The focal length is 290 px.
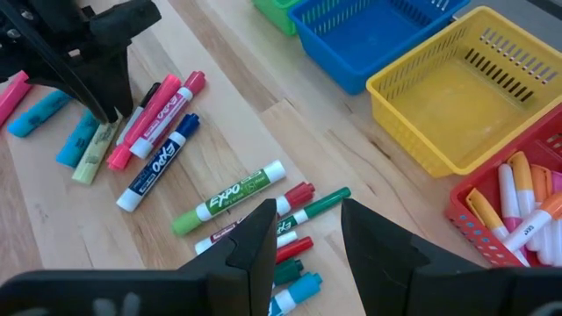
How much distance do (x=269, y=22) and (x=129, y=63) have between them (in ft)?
0.63

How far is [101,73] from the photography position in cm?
26.9

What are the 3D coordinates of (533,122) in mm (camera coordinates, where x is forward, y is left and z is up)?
(224, -200, 29)

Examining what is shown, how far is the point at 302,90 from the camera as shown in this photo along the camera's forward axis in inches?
12.94

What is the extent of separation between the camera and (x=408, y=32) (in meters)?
0.34

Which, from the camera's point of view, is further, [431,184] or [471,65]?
[471,65]

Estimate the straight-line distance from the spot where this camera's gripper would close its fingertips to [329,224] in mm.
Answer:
168

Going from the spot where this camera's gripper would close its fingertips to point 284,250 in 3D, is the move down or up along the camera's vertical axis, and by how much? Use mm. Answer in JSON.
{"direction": "down", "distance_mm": 63}

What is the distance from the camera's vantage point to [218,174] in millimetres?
299

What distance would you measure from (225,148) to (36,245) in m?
0.21

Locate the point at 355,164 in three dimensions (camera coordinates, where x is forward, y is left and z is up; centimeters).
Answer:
(28.8, -7.4, -0.5)

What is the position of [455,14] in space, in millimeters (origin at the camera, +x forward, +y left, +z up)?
(292, -179, 150)

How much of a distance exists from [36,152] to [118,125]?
103 mm

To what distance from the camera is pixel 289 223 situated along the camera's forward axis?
262 mm

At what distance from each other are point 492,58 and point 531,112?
0.07m

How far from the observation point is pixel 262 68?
13.64 inches

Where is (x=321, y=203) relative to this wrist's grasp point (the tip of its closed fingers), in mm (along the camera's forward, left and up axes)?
(157, -26, -22)

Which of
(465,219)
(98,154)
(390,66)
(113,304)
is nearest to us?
(113,304)

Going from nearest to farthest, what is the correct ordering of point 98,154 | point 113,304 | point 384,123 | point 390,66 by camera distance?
1. point 113,304
2. point 390,66
3. point 384,123
4. point 98,154

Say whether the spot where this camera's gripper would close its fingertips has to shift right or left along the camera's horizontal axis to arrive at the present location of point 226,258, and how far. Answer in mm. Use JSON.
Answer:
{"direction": "left", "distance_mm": 23}

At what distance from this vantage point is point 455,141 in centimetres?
28.3

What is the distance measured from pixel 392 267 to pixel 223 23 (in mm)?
393

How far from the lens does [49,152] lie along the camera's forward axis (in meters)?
0.33

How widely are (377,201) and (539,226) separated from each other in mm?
125

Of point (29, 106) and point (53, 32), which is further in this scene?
point (29, 106)

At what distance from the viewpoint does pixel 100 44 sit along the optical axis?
25.0 cm

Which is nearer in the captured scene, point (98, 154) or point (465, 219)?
point (465, 219)
